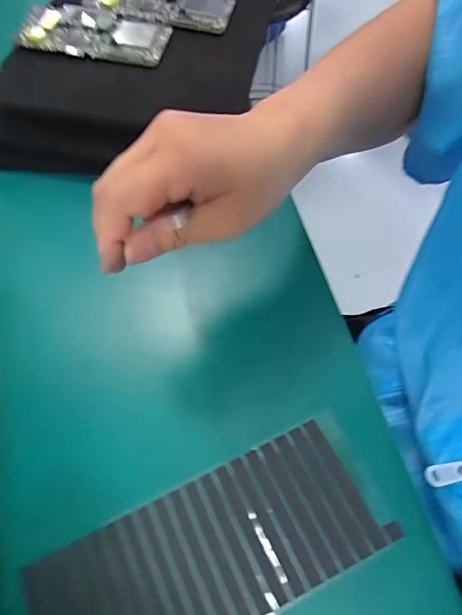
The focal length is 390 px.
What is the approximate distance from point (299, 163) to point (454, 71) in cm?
13.3

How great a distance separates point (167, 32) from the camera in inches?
16.60

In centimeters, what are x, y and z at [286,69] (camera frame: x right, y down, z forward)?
(18.5, -80.0, 140.3)

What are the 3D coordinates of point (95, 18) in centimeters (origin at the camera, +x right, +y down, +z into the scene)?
(-14.1, -29.5, 41.7)

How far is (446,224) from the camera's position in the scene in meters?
0.261

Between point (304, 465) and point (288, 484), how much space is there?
0.018 metres

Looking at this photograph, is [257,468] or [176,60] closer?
[257,468]

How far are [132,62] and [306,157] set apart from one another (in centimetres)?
25.7

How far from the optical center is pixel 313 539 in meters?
0.252

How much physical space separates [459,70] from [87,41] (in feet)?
1.105

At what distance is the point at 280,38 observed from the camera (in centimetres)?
125.9

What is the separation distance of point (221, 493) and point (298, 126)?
0.240 meters

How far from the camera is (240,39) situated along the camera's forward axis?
1.462 ft

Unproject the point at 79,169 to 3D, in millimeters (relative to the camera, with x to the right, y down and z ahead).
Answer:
(-154, -136, 396)

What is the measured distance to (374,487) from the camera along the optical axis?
10.48 inches

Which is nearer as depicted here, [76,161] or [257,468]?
[257,468]

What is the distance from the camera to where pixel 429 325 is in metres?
0.270

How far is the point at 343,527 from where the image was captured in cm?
25.4

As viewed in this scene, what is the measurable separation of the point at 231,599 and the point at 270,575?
2.9cm

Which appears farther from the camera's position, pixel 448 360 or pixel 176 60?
pixel 176 60

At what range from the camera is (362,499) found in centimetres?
26.3
